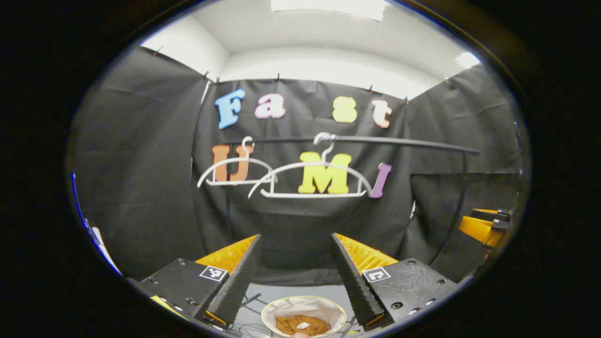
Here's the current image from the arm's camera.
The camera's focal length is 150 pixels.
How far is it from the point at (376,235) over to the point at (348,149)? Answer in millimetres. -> Approx. 734 mm.
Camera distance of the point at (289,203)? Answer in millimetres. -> Approx. 915 mm.
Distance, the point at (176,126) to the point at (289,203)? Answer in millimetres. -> Approx. 1018 mm.
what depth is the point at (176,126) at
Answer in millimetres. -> Approx. 752 mm.
